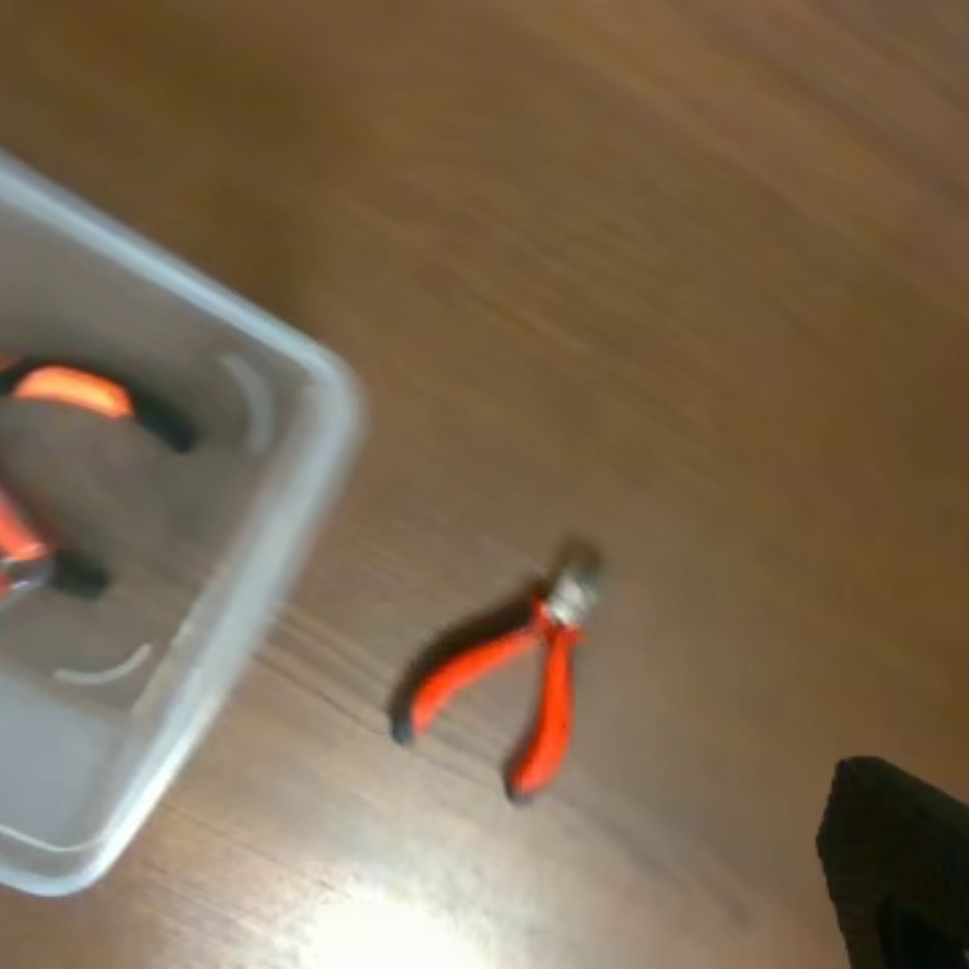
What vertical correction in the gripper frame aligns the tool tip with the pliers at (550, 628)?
0.136 m down.
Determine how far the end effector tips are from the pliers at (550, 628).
About 0.279 m.
